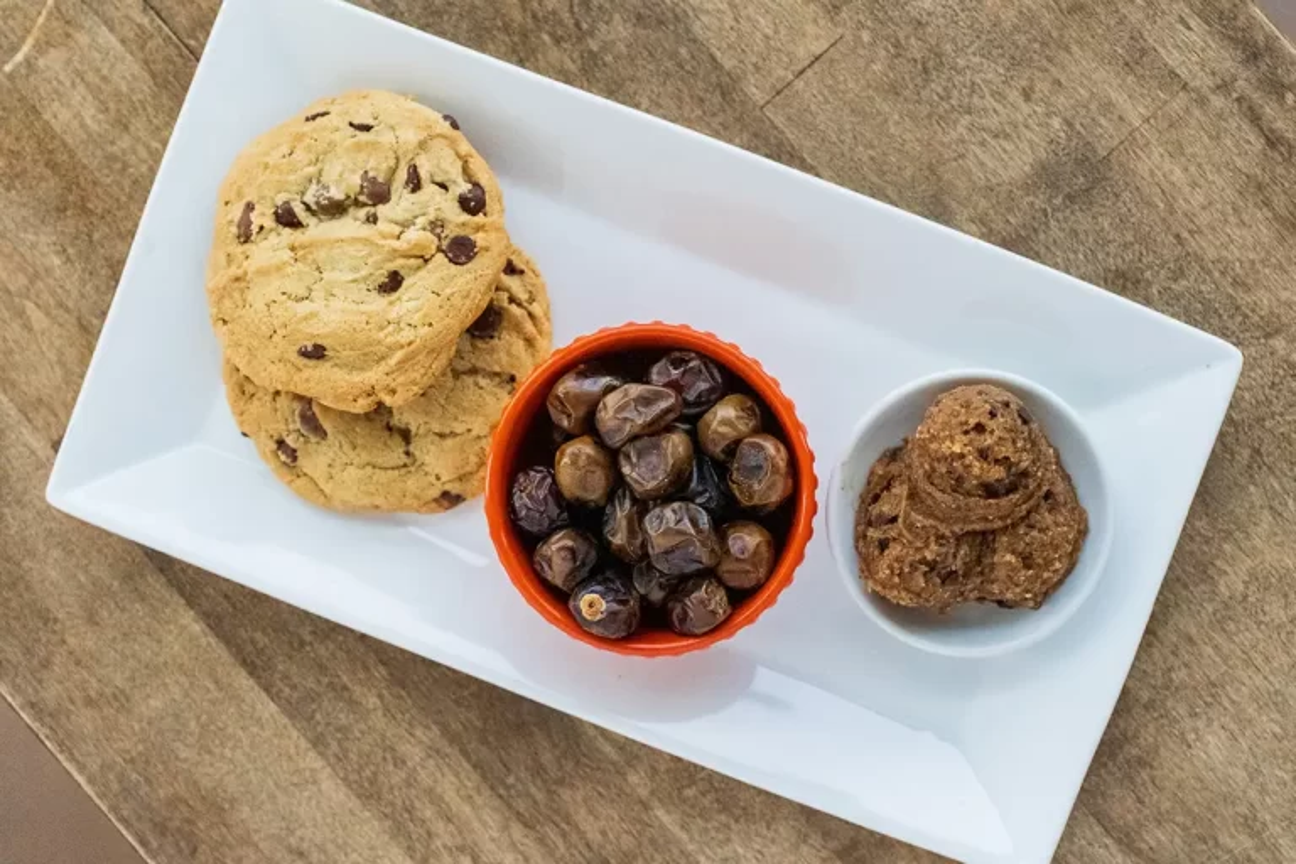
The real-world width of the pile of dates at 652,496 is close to 72mm.
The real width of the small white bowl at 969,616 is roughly 79mm.
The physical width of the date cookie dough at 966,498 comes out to 63mm.
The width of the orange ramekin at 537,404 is 88mm.
